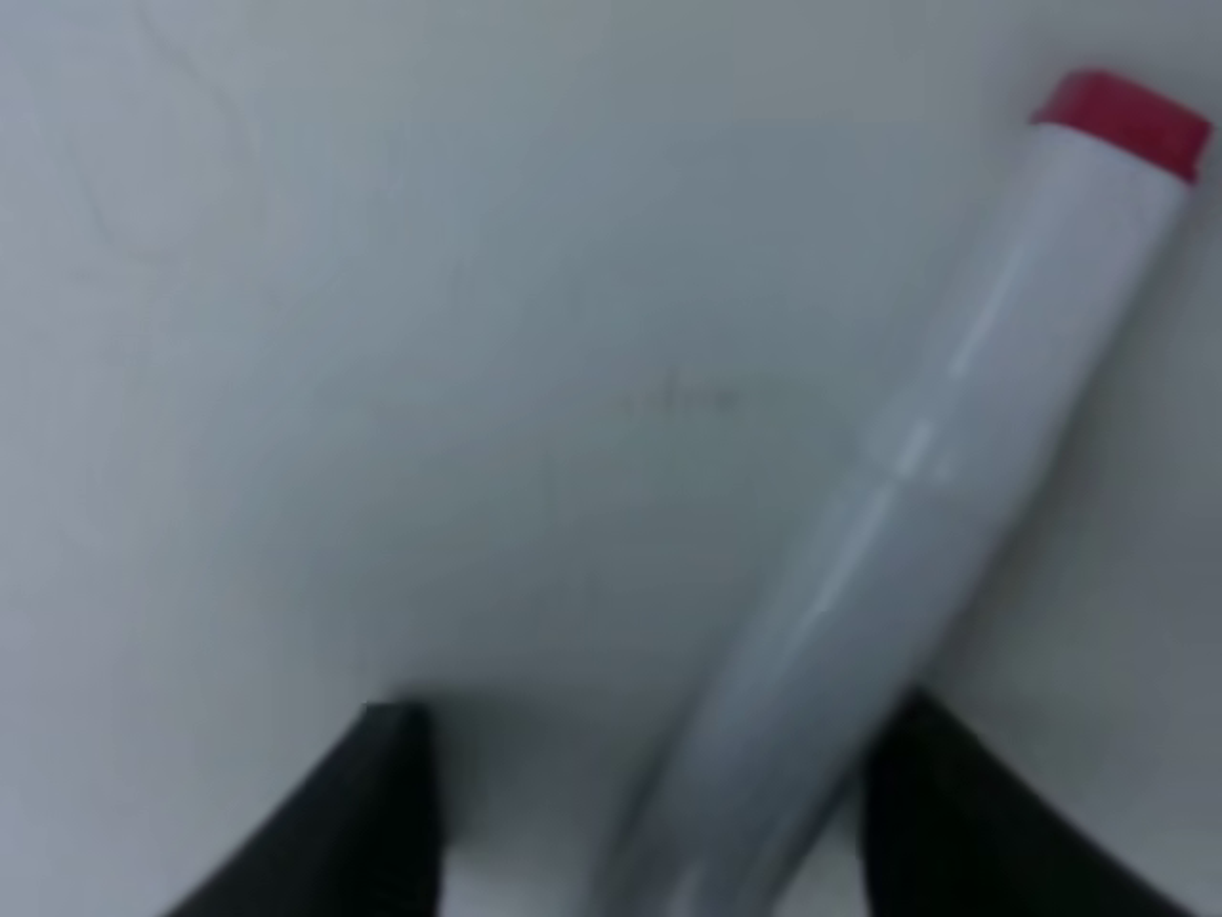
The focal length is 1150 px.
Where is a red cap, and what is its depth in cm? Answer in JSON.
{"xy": [1096, 104], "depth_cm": 10.4}
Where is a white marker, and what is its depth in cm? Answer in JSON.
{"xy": [951, 463], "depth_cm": 11.0}
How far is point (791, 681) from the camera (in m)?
0.116
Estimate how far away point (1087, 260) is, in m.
0.106
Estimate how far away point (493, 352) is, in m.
0.111
